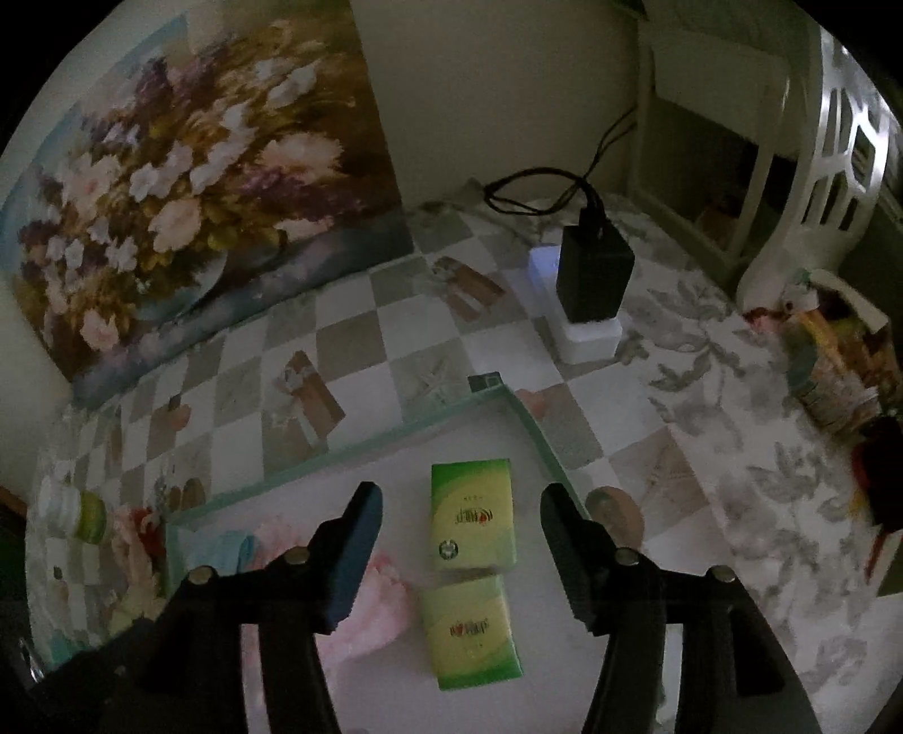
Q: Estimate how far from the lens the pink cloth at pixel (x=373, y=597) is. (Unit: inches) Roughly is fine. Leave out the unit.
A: 7
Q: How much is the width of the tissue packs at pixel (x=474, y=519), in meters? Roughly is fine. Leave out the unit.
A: 0.05
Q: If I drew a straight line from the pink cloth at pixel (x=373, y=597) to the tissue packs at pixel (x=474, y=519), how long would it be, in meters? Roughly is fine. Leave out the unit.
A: 0.08
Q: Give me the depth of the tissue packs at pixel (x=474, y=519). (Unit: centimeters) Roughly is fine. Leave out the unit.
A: 18
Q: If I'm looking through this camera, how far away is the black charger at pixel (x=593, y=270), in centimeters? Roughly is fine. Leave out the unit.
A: 20
